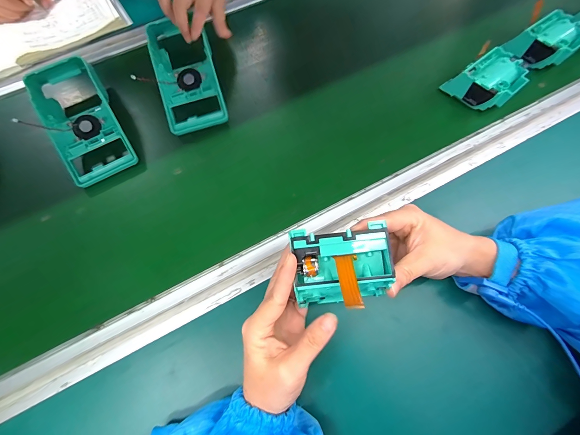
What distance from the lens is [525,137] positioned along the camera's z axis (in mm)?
371

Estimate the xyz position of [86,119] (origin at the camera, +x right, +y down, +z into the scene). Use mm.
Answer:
(-274, -132, 378)

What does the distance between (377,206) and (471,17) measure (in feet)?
2.09

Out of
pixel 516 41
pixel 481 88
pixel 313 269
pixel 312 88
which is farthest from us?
pixel 312 88

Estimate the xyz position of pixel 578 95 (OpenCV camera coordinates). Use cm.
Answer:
(40.9, -17.4, 39.8)

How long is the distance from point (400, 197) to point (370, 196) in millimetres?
35

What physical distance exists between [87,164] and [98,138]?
0.04m

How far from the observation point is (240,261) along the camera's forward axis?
1.040 feet

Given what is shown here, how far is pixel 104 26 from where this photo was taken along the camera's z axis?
1.514ft

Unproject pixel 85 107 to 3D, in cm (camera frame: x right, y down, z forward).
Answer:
(-32.5, -17.6, 44.6)

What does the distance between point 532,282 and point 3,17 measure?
82.9cm

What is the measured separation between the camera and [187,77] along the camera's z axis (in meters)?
0.40

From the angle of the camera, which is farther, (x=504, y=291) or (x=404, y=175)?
(x=404, y=175)

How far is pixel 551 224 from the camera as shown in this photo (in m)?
0.26

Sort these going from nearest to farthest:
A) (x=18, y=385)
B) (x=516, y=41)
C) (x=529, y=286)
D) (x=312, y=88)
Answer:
(x=529, y=286), (x=18, y=385), (x=516, y=41), (x=312, y=88)

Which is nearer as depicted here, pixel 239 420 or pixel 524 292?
pixel 239 420

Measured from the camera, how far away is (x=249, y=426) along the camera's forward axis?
20.6 cm

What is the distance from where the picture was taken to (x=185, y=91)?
15.53 inches

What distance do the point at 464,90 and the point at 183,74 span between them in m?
0.39

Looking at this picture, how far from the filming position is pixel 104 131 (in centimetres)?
37.6

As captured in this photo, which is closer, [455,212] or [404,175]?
[404,175]

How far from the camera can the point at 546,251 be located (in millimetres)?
243

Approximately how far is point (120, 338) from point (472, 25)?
0.92m
